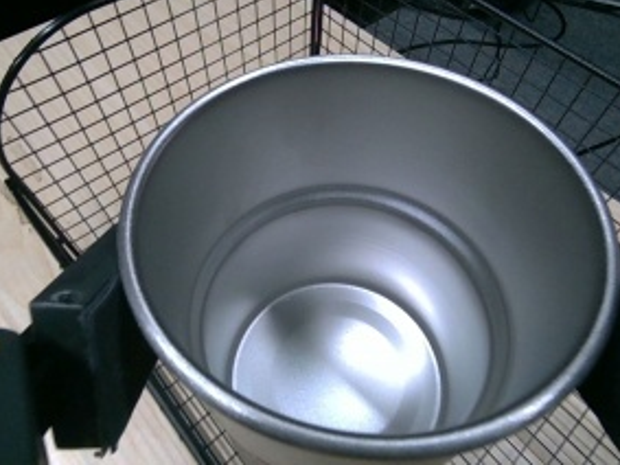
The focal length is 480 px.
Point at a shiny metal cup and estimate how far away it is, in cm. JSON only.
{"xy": [369, 246], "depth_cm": 11.3}
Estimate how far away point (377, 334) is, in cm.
11.3
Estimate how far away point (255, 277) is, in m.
0.110
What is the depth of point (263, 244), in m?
0.108
